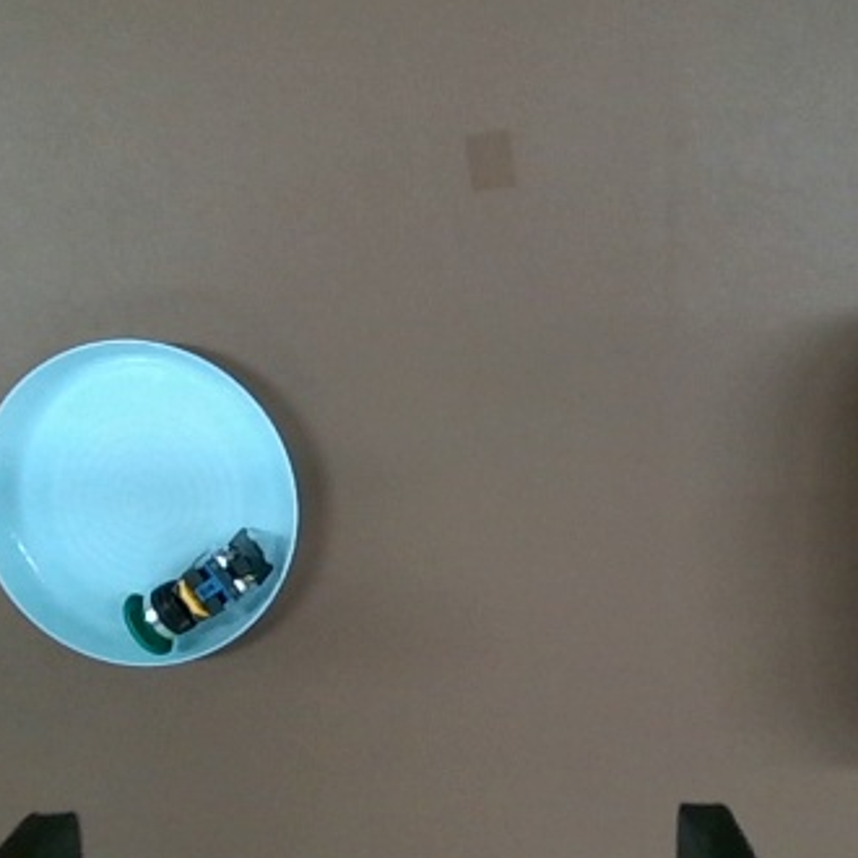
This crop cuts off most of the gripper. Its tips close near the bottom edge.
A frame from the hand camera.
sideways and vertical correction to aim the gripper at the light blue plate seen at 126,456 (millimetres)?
173 mm left, then 22 mm up
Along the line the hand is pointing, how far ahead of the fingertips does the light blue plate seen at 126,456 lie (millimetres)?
407 mm
